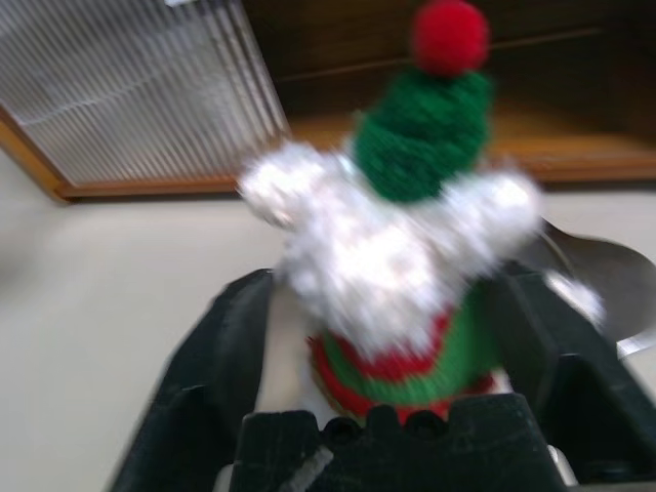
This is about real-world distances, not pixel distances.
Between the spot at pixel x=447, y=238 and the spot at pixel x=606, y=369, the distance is 4.2 cm.
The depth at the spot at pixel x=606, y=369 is 6.7 cm.
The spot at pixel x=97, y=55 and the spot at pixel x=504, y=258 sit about 36.5 cm from each other.
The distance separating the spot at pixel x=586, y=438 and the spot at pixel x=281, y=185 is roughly 9.3 cm.
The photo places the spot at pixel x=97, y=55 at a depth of 32.9 cm.
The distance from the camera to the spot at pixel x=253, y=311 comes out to 9.9 cm.
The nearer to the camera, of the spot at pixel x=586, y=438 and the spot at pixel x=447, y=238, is the spot at pixel x=586, y=438.
